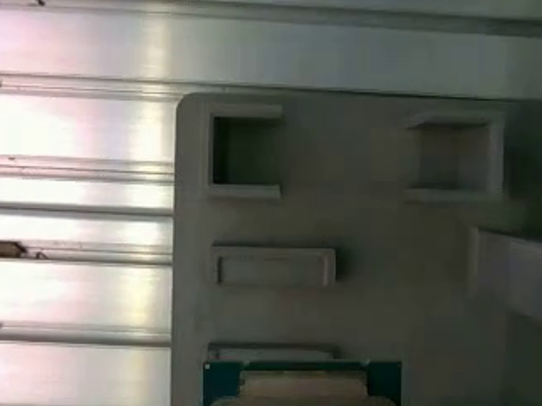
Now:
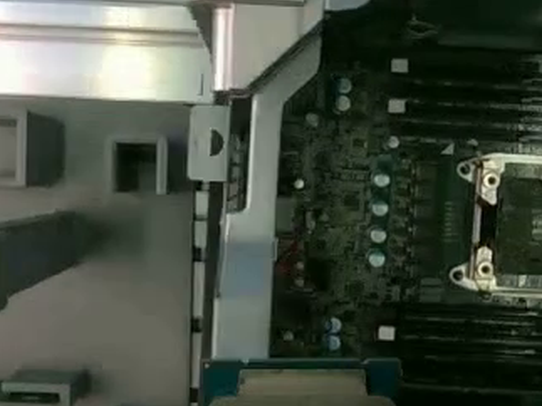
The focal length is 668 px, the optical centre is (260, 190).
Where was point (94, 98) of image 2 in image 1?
[515, 99]
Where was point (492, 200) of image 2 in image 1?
out of view
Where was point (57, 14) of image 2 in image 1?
[473, 2]
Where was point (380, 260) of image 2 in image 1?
out of view
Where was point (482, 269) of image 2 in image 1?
out of view
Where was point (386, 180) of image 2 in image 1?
out of view
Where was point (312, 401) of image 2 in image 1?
moved
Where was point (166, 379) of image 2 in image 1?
out of view
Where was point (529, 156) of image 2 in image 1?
out of view
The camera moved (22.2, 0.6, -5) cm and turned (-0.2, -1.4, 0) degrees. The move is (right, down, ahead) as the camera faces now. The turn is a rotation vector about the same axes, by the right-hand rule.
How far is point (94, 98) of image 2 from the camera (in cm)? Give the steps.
Same point in image 1: (515, 99)
Lens distortion: small
With the camera's turn undone = (515, 99) rotated by (0.2, 1.4, 0) degrees = (534, 96)
Disparity in x = 534 − 94 = 440 px
Pixels from centre = 534 − 260 = 274 px
Depth = (focal length × move right − pixels from centre × move ahead) / disparity = (668 × 22.2 − 274 × (-5)) / 440 = (14829.6 − (-1370)) / 440 = 16199.6 / 440 = 36.8 cm
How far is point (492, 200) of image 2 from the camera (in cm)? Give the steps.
Same point in image 1: out of view, so can't triangulate
Depth ≈ 35.0 cm
